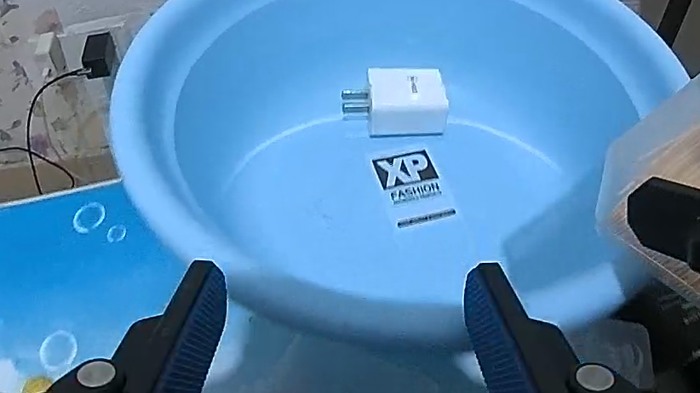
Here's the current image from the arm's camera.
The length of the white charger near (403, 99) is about 63 mm.
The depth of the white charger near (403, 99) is 292 mm.
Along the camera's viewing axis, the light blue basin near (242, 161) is 275 mm out.
